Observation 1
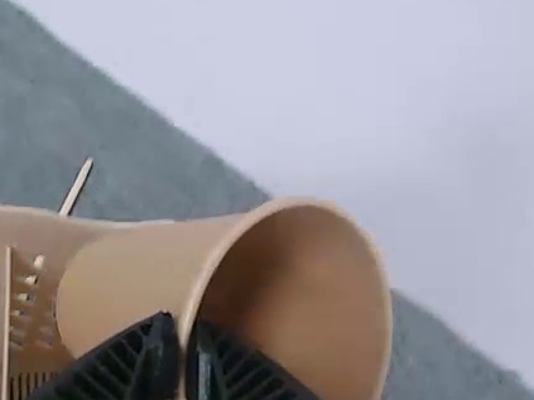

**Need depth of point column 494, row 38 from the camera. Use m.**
0.397 meters

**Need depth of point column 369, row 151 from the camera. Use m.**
0.480 meters

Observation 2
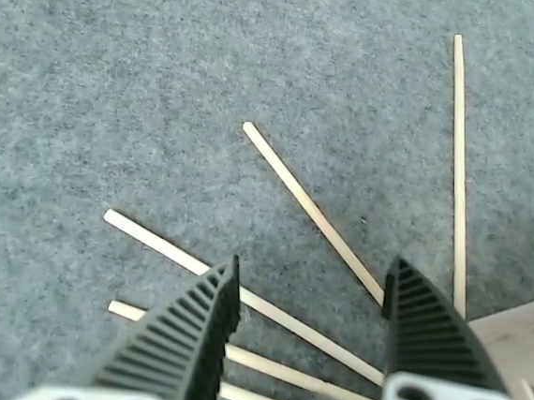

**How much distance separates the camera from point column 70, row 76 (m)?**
0.235 meters

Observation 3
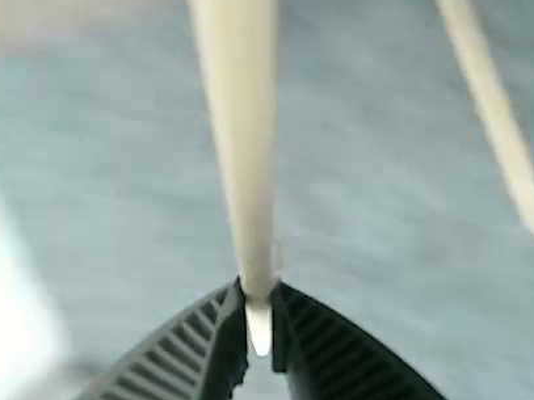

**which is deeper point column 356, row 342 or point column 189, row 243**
point column 189, row 243

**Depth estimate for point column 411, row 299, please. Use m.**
0.293 meters

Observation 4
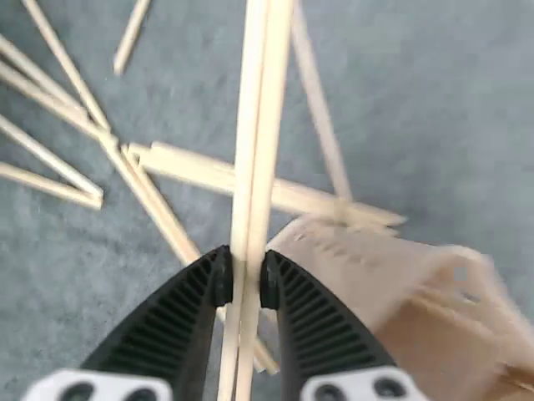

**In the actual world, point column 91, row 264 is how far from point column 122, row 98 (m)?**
0.108 meters

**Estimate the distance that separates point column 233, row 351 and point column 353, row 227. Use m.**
0.162 meters

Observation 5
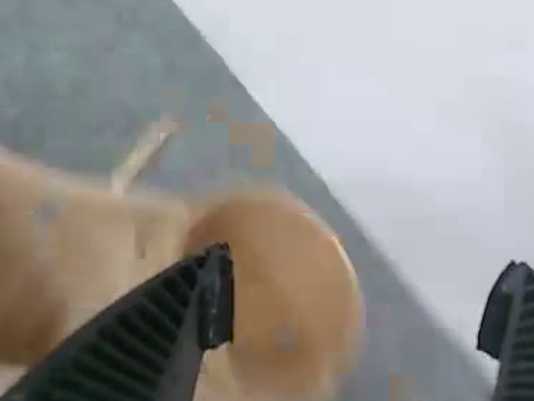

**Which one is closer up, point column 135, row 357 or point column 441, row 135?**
point column 135, row 357

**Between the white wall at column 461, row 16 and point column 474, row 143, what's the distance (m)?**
0.095 meters

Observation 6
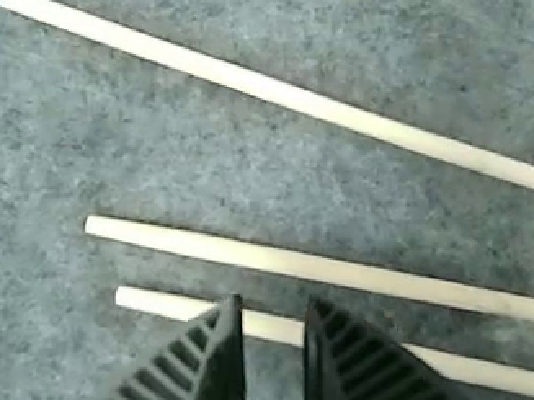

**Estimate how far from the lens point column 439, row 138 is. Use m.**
0.171 meters

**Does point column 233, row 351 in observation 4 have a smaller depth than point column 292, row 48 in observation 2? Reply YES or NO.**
YES

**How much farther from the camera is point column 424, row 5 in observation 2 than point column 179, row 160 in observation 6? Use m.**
0.146 meters

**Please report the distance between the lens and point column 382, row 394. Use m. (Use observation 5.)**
0.436 meters

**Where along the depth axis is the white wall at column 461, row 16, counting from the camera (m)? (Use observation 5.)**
0.409 meters

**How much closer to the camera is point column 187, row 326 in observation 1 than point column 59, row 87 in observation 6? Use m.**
0.047 meters

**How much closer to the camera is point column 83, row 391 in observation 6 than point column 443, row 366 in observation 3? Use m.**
0.134 meters

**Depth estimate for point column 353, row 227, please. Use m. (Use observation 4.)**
0.281 meters

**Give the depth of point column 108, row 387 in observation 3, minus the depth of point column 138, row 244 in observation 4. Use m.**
-0.152 meters

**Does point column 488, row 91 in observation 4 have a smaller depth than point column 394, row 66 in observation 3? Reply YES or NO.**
NO

